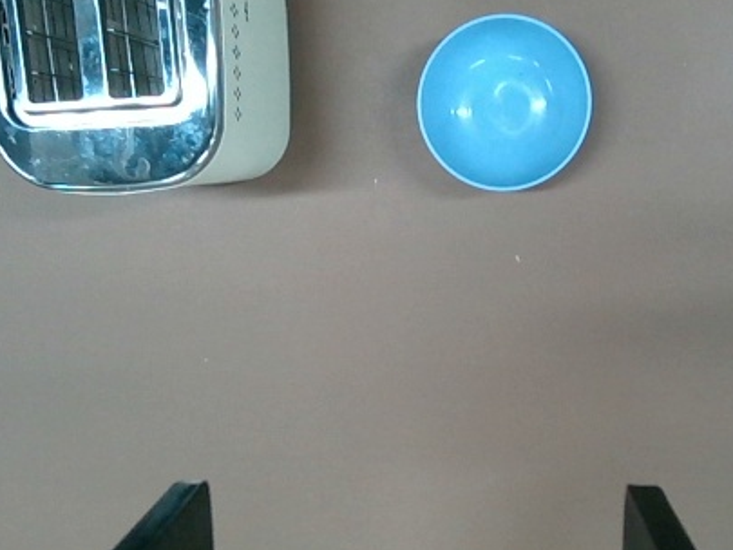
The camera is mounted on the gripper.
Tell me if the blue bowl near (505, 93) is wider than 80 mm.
yes
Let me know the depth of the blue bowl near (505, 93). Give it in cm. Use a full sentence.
From the viewpoint of this photo, the blue bowl near (505, 93) is 57.0 cm away.
